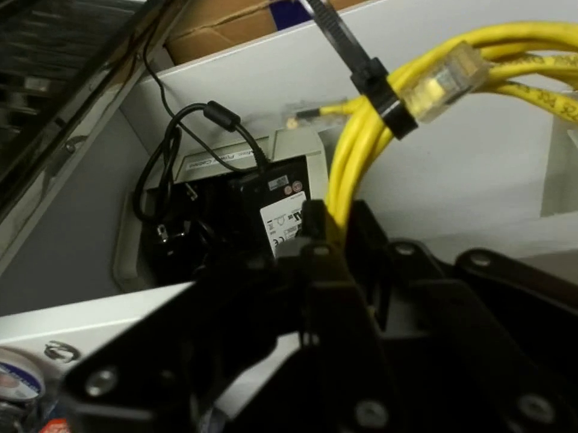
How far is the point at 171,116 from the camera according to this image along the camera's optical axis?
472mm

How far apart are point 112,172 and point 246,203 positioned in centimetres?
16.0

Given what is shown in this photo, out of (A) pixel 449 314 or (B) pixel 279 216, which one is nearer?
(A) pixel 449 314

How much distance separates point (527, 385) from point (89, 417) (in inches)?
2.89

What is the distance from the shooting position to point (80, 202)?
1.311ft

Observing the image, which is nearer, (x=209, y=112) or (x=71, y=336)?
(x=71, y=336)

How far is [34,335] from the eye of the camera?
8.89 inches

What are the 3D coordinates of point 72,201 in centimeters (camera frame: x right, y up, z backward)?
(-19.5, 1.3, -38.9)

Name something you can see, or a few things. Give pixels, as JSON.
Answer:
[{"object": "yellow strands", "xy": [356, 150]}]

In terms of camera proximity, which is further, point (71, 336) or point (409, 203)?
point (409, 203)

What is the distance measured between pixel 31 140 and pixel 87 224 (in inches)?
4.24

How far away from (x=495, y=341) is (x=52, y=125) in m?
0.349

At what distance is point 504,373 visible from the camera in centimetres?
7.6

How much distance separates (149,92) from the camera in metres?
0.490

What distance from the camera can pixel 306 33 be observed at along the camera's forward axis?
0.444 metres

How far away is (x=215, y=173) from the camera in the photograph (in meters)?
0.444

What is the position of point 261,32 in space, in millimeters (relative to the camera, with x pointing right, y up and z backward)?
(-35, 230, -550)

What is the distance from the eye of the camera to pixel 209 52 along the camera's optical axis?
57.2cm
